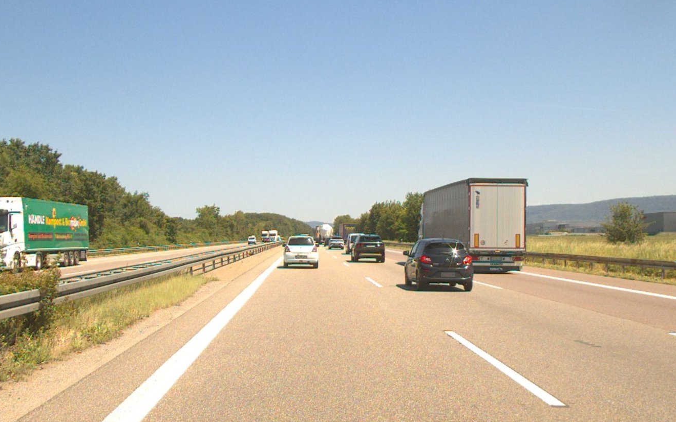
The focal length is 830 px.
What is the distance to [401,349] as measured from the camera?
1129 cm

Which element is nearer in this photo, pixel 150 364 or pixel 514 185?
pixel 150 364

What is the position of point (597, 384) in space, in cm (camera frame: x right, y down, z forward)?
(277, 176, 883)

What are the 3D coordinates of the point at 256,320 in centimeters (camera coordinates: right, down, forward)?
(-147, 190, 1485)

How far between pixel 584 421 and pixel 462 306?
11964 mm

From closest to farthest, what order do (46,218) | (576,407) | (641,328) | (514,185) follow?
(576,407) → (641,328) → (514,185) → (46,218)

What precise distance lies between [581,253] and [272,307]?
34.3 meters

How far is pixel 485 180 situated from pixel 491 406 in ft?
93.8

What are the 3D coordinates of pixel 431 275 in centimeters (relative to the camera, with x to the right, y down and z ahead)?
(259, 171, 2284)

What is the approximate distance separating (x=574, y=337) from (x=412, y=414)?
21.6ft

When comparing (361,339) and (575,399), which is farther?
(361,339)

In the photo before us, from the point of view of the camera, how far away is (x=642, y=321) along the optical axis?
15.6m

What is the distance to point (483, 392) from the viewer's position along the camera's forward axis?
27.0 ft

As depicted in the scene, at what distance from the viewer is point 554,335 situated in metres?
13.2

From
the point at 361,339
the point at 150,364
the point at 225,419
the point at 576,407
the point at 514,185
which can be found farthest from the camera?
the point at 514,185

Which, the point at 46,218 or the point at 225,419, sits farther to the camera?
the point at 46,218

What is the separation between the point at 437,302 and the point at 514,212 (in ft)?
55.1

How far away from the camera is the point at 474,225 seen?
3515cm

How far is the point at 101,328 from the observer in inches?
491

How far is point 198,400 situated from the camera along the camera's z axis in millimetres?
7696

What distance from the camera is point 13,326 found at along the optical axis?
39.9 feet

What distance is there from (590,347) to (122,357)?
21.5 feet

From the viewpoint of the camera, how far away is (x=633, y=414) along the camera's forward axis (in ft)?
24.0
